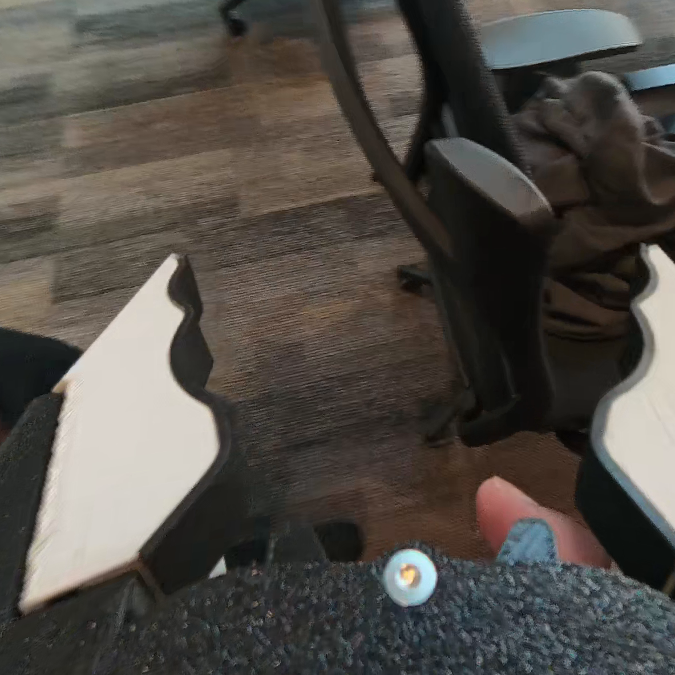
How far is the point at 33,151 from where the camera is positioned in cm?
151.0

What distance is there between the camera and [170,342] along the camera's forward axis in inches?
3.91

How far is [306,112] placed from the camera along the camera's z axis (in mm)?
1392

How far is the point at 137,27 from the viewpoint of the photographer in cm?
161.2

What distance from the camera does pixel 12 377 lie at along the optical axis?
16.89 inches

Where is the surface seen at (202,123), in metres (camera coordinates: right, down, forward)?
(-0.394, -0.679, 1.441)

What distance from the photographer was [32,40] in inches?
65.55

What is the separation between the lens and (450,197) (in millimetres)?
133

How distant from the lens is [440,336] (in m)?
1.123

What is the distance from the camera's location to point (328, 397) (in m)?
1.133
